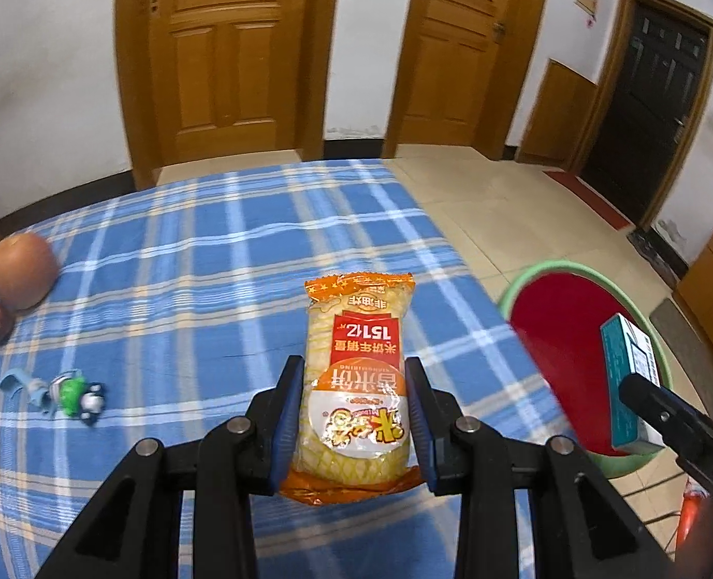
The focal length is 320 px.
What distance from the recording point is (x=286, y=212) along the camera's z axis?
0.290 m

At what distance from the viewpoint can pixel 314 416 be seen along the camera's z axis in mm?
98

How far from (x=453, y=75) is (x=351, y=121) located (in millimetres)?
829

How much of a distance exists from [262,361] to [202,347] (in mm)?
42

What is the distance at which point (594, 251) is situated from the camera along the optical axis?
55.01 inches

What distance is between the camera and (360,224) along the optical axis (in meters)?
0.289

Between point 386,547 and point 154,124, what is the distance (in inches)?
70.78

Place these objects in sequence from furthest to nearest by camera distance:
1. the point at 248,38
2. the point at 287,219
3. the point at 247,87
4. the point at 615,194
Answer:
the point at 615,194, the point at 247,87, the point at 248,38, the point at 287,219

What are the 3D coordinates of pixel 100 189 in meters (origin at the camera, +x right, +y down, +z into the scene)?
(-1.267, -0.486, 1.140)

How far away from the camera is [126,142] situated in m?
1.060

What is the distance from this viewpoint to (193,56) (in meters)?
1.076

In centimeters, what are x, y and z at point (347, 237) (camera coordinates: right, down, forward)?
(-0.8, -4.5, 27.3)

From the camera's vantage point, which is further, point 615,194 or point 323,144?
point 615,194

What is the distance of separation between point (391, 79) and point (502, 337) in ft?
5.166

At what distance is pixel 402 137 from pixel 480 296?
1898 millimetres

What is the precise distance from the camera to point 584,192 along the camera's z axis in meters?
1.991

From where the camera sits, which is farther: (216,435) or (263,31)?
(263,31)

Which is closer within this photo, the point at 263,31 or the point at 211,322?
the point at 211,322

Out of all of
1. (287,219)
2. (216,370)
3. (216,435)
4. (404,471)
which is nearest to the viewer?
(216,435)

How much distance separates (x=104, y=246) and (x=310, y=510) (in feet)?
0.944

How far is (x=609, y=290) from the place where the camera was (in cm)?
30.0

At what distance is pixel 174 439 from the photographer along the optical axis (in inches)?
5.66

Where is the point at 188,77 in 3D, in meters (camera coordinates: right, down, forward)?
(-0.832, -1.036, 1.148)
